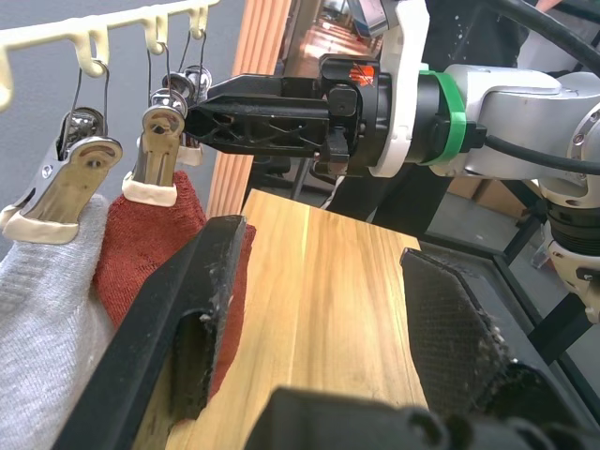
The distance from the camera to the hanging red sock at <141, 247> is 14.7 centimetres.
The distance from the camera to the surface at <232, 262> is 7.7 centimetres.
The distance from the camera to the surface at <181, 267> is 7.1 centimetres.
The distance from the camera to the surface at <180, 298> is 6.3 centimetres.
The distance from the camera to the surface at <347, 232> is 54.0 centimetres.
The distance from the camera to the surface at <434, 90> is 17.7 centimetres.
